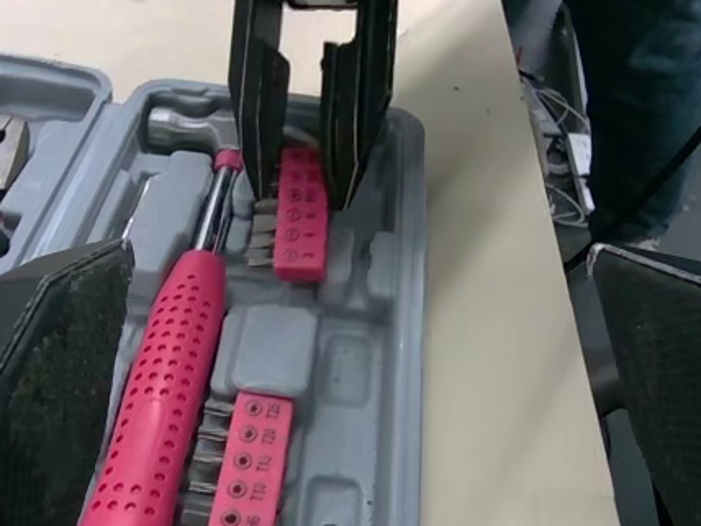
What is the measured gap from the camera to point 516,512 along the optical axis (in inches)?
6.84

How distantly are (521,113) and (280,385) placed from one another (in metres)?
0.205

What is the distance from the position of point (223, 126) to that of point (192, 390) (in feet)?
0.380

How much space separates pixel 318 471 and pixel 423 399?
0.118 ft

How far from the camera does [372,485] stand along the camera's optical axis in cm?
16.7

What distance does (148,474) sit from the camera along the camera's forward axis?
155 millimetres

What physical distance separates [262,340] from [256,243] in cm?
4.5

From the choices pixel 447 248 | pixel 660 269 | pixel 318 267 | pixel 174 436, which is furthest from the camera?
pixel 447 248

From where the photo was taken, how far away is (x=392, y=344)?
0.646 ft

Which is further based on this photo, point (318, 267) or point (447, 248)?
point (447, 248)

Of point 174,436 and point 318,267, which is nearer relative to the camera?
point 174,436

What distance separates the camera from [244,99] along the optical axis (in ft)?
0.720

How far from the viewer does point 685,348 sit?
0.248 ft

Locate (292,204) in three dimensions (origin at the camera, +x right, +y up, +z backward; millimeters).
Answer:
(-20, 20, -218)

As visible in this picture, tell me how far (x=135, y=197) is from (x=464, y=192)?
0.132 meters

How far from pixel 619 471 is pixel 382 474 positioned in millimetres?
76

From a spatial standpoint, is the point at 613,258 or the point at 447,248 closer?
the point at 613,258

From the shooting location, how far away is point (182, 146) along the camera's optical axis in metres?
0.255

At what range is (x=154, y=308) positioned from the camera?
194 millimetres

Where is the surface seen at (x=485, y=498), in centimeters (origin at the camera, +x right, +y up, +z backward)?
(3.8, -6.6, -17.6)

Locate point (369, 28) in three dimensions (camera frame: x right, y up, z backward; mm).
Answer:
(6, 74, -207)

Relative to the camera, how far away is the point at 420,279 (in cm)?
21.3

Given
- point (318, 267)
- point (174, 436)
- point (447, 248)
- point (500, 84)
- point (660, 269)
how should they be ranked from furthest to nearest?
point (500, 84)
point (447, 248)
point (318, 267)
point (174, 436)
point (660, 269)
